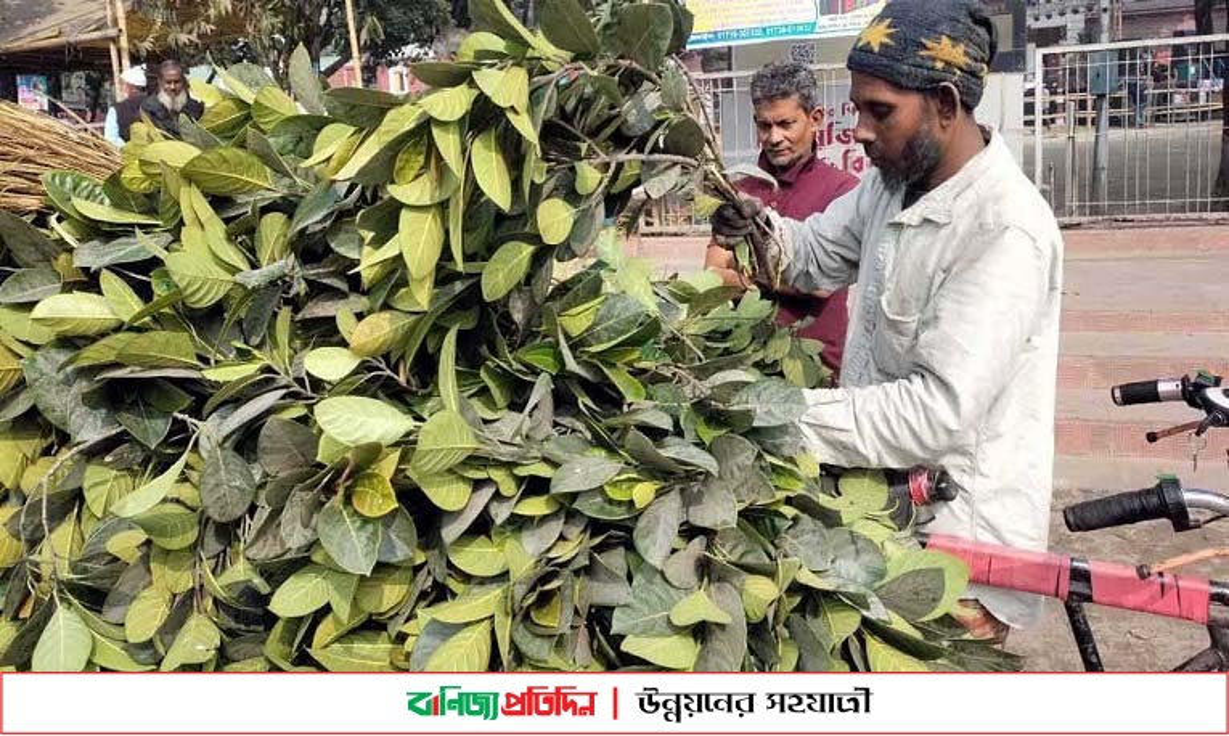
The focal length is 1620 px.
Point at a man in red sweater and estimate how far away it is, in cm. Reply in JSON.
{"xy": [794, 192], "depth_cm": 331.8}
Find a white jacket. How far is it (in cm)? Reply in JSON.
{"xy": [945, 346], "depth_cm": 200.8}
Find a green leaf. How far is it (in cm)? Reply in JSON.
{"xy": [362, 420], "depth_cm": 184.8}
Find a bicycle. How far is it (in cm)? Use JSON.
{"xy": [1114, 515], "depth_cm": 219.3}
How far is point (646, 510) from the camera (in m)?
1.885
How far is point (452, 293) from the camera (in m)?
1.898
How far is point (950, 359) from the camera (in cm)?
200.0
